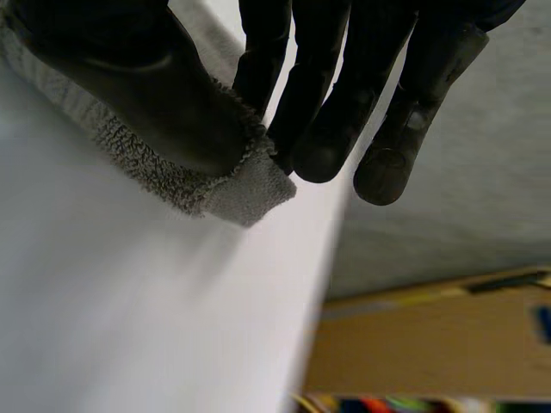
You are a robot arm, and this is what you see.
camera proximity pixel (28, 120) vs pixel (435, 255) ... Pixel (28, 120).
pixel (490, 100) ↔ pixel (28, 120) distance ... 671 millimeters.
pixel (411, 253) camera distance ... 856 millimeters.
Distance (pixel (348, 297), pixel (411, 253)) ... 266 millimeters.
additional distance pixel (348, 297) beyond pixel (436, 347) ... 255 millimeters.
camera proximity pixel (490, 100) vs pixel (441, 181) ... Pixel (490, 100).
